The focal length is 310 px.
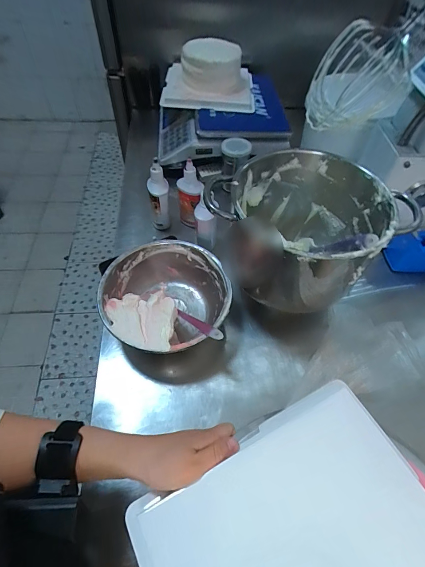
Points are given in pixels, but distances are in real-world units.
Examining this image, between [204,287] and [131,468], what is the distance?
33.9 cm

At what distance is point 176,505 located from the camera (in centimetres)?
29.8

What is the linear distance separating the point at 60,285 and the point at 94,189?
26.95 inches

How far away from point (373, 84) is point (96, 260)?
4.510 ft

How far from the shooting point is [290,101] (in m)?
1.024

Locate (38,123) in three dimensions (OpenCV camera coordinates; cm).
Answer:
(-123.0, -113.3, 221.9)

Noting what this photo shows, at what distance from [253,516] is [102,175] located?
2.035 m

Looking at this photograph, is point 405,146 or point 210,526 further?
point 405,146

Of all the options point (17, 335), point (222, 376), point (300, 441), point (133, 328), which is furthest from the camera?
point (17, 335)

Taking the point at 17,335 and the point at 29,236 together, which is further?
the point at 29,236

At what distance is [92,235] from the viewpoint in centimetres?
168.0

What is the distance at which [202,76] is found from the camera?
2.360 ft

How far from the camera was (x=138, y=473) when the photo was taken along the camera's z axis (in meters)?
0.294

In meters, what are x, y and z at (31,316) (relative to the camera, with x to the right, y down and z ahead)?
(-0.808, 0.150, 1.401)

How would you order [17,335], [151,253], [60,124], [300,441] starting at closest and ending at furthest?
[300,441]
[151,253]
[17,335]
[60,124]

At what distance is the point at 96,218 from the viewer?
174.1 cm

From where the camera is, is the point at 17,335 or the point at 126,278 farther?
the point at 17,335

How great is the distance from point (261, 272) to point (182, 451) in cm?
30.4

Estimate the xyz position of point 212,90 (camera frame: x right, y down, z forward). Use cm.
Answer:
(-0.1, -46.6, 75.8)

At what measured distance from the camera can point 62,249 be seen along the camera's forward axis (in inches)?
62.67

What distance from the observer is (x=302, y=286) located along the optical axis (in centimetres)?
45.2

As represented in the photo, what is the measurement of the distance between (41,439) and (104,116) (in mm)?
2186

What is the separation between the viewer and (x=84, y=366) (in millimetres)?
1291
